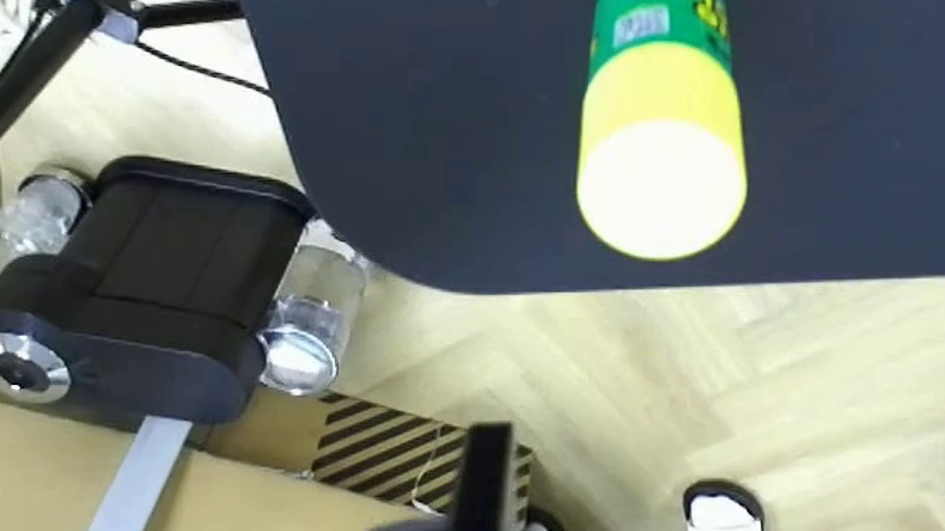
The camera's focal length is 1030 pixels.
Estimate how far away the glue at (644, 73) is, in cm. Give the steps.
Physical span ≈ 2.9 cm
Opposite edges: (588, 73), (731, 73)
Span in pixels = 731 - 588 = 143 px
Depth = focal length × physical span / span in pixels = 1030 × 2.9 / 143 = 20.9 cm
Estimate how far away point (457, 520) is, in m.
0.129
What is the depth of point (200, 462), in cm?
119.9
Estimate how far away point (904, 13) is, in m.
0.276
